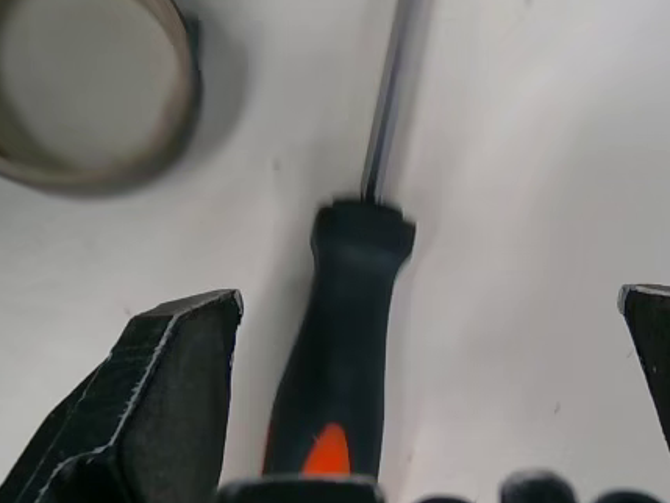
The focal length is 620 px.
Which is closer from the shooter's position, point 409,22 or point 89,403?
point 89,403

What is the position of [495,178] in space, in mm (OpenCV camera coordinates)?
(38, -17, 143)

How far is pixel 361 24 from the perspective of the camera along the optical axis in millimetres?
139

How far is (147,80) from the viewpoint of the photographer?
0.425 feet

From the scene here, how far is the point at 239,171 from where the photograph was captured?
0.438 ft

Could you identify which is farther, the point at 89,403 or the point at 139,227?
the point at 139,227

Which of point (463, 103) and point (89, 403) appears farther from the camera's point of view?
point (463, 103)

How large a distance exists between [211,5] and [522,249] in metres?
0.086

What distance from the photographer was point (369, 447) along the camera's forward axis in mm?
124

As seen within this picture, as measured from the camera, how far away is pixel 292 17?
0.446ft

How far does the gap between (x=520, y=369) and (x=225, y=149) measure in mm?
82

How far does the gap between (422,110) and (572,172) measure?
40 millimetres

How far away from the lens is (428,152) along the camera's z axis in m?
0.141

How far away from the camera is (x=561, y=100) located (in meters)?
0.146

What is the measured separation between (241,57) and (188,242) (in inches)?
1.58

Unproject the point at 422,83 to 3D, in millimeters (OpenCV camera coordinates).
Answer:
(20, -38, 141)

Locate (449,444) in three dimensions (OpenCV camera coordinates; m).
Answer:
(0.026, 0.044, 0.138)

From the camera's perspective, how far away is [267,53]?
135 mm

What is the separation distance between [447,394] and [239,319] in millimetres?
51

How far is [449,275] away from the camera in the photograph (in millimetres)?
140

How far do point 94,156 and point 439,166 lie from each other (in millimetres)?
72
